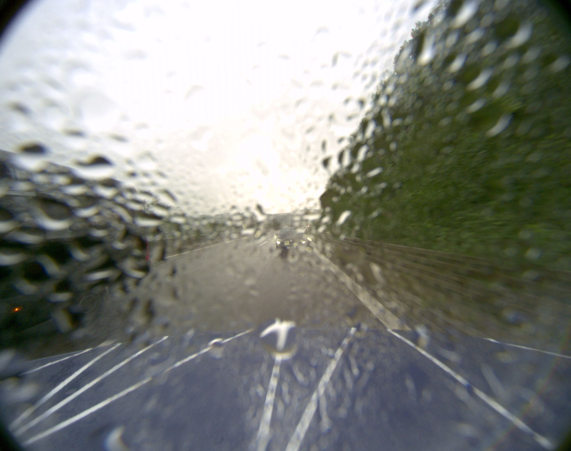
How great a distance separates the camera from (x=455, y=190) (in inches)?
254

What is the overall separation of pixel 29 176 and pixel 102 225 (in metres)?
1.13

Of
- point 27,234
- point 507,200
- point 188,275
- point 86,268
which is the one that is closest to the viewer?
point 27,234

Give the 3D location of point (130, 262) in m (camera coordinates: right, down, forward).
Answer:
(-3.18, 0.70, 4.10)

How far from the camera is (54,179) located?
2952 mm

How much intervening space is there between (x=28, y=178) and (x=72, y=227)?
2.68 ft

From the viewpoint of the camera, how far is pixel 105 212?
3.77m

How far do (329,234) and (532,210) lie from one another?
42.4ft

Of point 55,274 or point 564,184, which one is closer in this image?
point 55,274

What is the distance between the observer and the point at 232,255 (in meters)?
12.0

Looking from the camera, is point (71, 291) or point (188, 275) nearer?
point (71, 291)

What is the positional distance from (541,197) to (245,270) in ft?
26.1

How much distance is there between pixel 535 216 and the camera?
4.26 meters

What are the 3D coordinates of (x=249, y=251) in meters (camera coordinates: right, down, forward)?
(-2.55, 1.58, 13.63)

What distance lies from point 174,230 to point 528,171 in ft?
109

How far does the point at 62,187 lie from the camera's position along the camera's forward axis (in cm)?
311

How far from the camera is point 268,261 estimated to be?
9478mm

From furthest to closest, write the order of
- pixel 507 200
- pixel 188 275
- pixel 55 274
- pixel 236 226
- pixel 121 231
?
pixel 236 226 → pixel 188 275 → pixel 507 200 → pixel 121 231 → pixel 55 274

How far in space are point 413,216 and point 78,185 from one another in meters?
9.33

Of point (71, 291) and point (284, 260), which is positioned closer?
point (71, 291)

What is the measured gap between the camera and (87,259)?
3.29 m

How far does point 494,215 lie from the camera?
459 centimetres

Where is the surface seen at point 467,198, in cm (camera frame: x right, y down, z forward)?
(569, -93, 630)
